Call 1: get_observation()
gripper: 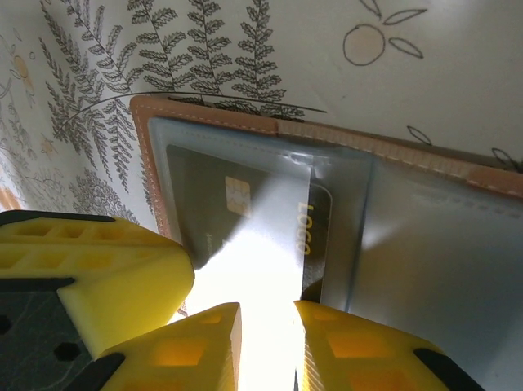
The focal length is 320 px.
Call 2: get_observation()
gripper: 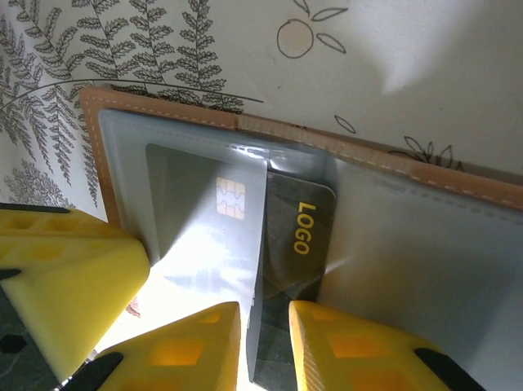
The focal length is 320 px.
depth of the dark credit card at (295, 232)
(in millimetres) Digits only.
82

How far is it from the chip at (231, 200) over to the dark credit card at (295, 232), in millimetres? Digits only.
21

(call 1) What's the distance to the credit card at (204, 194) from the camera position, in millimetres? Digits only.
103

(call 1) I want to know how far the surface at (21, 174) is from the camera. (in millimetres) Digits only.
248

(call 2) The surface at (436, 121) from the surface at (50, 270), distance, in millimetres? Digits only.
99

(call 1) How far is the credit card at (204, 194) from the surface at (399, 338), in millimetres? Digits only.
67

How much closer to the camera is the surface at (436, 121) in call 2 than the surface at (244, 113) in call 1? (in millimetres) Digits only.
26

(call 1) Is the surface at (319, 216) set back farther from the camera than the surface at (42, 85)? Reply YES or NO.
NO

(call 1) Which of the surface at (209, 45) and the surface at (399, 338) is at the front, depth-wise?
surface at (399, 338)

